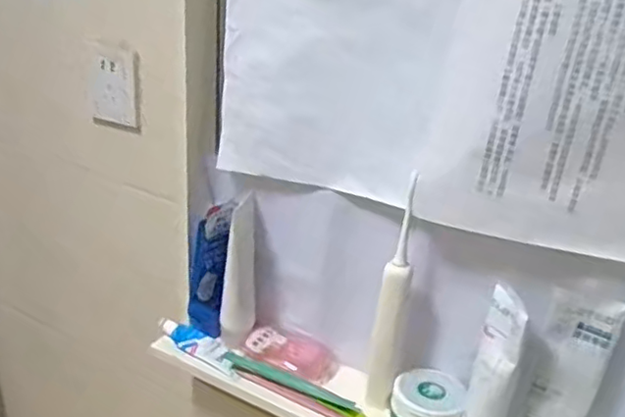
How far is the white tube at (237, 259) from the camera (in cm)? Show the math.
Edge pixels: (239, 200), (238, 347)
Actual span ~ 15.7 cm
Span in pixels = sqrt((239 - 238)**2 + (347 - 200)**2) = 147 px
Focal length ~ 630 px
Depth = focal length * actual span / span in pixels = 630 * 15.7 / 147 = 67.3 cm
